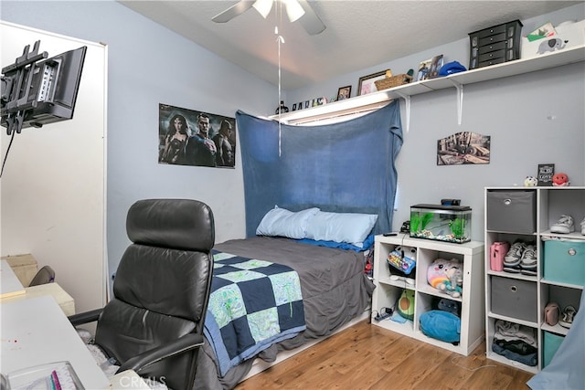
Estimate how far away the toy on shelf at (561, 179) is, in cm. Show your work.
Opposite edges: (552, 180), (569, 180)
Physical span ≈ 11.4 cm
Span in the image = 569 - 552 = 17 px
Focal length ≈ 320 px
Depth = focal length · physical span / span in the image = 320 · 11.4 / 17 = 214.6 cm
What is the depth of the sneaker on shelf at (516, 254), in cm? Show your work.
Opposite edges: (519, 240), (509, 267)
Physical span ≈ 19.6 cm
Span in the image = √((519 - 509)² + (267 - 240)²) = 29 px
Depth = focal length · physical span / span in the image = 320 · 19.6 / 29 = 216.3 cm
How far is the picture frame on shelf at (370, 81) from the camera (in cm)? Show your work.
Opposite edges: (357, 95), (386, 71)
Physical span ≈ 39.2 cm
Span in the image = √((386 - 357)² + (95 - 71)²) = 38 px
Depth = focal length · physical span / span in the image = 320 · 39.2 / 38 = 330.1 cm
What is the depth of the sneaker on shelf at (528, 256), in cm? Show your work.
Opposite edges: (529, 244), (528, 272)
Physical span ≈ 18.7 cm
Span in the image = √((529 - 528)² + (272 - 244)²) = 28 px
Depth = focal length · physical span / span in the image = 320 · 18.7 / 28 = 213.7 cm
